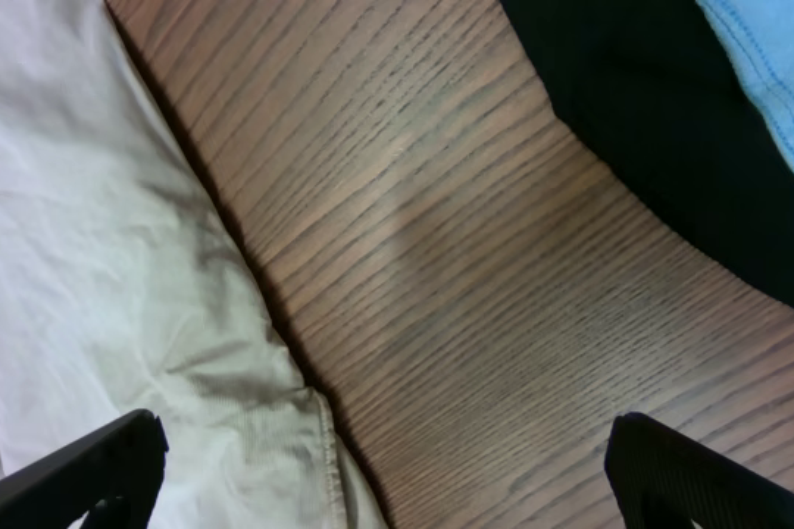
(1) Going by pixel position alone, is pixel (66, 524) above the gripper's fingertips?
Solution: No.
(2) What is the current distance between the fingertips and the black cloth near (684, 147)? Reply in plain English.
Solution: The gap from the gripper tips to the black cloth near (684, 147) is around 16.3 cm.
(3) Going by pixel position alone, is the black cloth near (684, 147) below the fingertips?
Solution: No.
